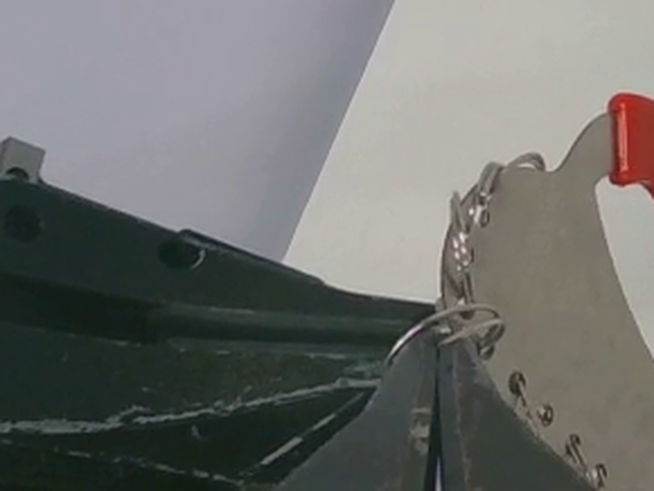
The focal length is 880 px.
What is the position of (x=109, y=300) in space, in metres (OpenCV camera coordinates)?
(-0.044, 0.011, 0.187)

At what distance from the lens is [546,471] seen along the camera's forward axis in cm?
8.6

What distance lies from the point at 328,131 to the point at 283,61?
0.09m

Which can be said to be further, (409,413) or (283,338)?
(283,338)

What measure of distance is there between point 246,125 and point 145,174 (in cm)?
11.5

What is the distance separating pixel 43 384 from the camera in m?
0.18

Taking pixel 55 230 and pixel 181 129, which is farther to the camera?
pixel 181 129

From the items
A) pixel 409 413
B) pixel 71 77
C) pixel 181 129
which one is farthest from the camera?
pixel 181 129

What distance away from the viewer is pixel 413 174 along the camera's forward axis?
2.417 ft

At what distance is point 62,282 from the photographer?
18.3cm

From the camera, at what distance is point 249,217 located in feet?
3.04

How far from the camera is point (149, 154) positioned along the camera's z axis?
0.87 meters

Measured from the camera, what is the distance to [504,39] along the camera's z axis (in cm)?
70.6

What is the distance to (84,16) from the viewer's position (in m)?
0.82

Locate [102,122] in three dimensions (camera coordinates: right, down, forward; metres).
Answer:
(-0.203, -0.113, 0.843)

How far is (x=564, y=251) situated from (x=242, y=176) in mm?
745

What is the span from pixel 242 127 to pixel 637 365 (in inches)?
29.56

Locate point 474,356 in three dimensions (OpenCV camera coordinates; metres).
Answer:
(0.023, 0.017, 0.133)

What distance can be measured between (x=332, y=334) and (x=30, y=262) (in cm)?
6.2

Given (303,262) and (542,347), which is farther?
(303,262)

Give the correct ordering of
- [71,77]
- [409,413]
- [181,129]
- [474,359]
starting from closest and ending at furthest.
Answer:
1. [409,413]
2. [474,359]
3. [71,77]
4. [181,129]

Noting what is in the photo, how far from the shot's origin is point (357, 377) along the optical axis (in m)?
0.19
